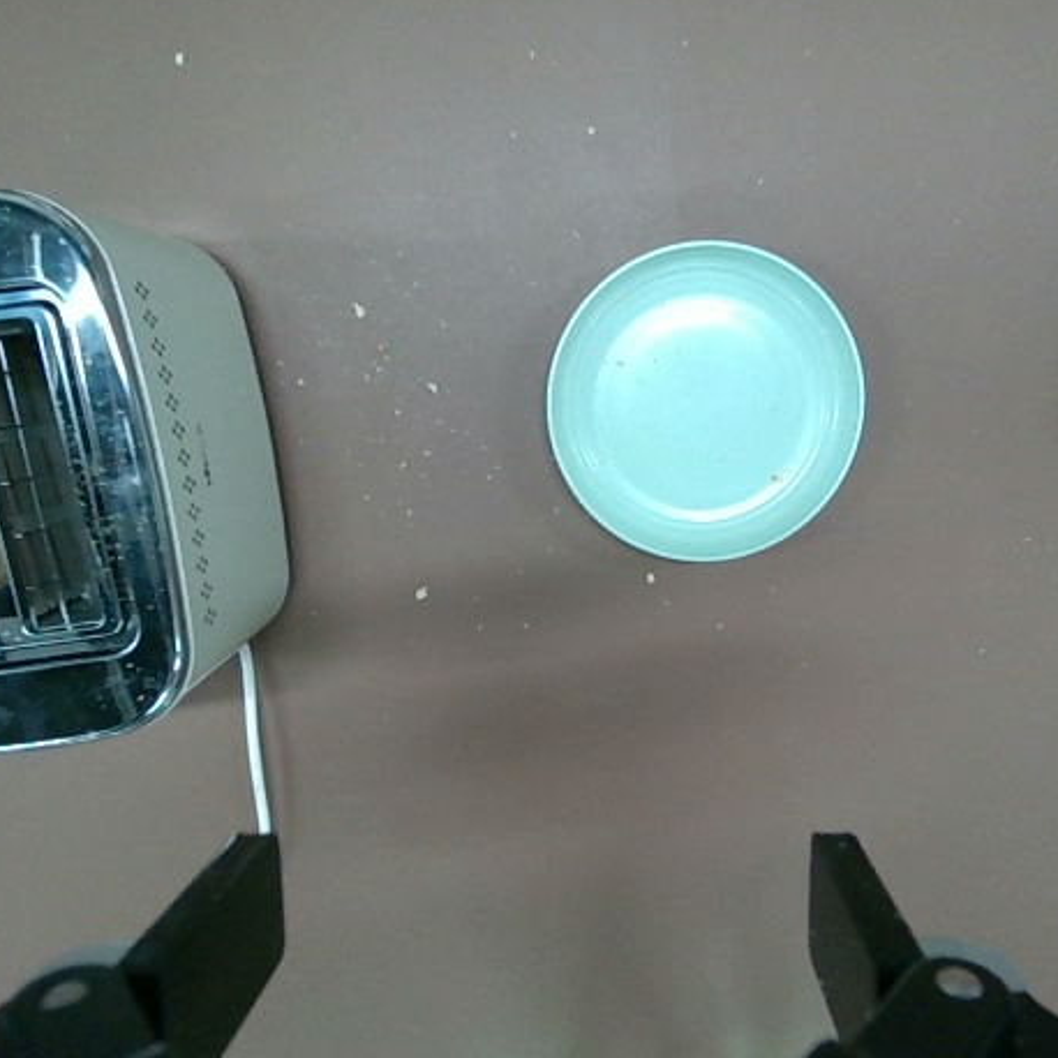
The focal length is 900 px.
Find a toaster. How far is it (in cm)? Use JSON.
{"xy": [82, 340], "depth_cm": 37.9}
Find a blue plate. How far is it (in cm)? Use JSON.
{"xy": [708, 377], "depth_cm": 57.0}
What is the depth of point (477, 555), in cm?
58.7
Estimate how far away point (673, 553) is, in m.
0.58
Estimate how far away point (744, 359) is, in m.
0.57
